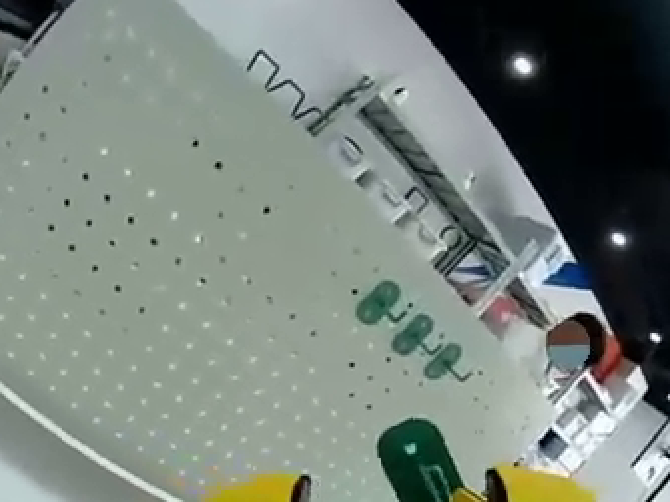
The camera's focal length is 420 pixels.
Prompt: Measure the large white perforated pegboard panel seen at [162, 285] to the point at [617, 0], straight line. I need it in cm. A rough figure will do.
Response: Approximately 243 cm

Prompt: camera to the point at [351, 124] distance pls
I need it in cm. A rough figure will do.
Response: Approximately 271 cm

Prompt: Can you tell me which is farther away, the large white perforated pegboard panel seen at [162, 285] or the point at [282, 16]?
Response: The point at [282, 16]

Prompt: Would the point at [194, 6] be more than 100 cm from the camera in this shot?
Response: Yes

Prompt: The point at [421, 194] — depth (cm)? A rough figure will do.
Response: Approximately 302 cm

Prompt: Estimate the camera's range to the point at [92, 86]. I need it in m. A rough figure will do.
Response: Approximately 0.26 m

